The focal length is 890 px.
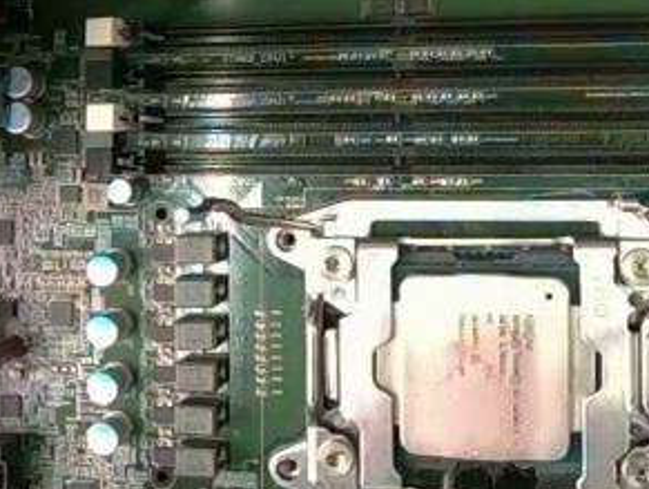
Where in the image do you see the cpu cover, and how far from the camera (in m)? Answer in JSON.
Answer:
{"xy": [346, 353], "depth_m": 0.209}

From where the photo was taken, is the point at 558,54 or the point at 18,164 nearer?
the point at 558,54

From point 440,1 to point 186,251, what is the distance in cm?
8.5

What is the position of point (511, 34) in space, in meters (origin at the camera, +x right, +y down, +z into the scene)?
(0.044, -0.049, 0.204)

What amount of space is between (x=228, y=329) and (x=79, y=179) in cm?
5.3

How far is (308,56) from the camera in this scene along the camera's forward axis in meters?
0.21

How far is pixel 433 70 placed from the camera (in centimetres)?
20.8

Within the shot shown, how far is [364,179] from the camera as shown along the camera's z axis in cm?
21.2

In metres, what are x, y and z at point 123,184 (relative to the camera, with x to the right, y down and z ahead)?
(-0.049, -0.015, 0.212)

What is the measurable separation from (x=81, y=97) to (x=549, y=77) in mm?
114

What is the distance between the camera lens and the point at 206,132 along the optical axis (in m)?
0.22

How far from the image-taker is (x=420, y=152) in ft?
0.69

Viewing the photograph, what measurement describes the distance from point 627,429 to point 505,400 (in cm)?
2.8

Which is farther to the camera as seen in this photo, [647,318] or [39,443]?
[39,443]

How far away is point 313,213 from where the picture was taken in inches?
8.40

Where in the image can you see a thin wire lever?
(257, 217)

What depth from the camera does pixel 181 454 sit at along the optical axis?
0.22 m

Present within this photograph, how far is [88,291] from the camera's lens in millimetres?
224
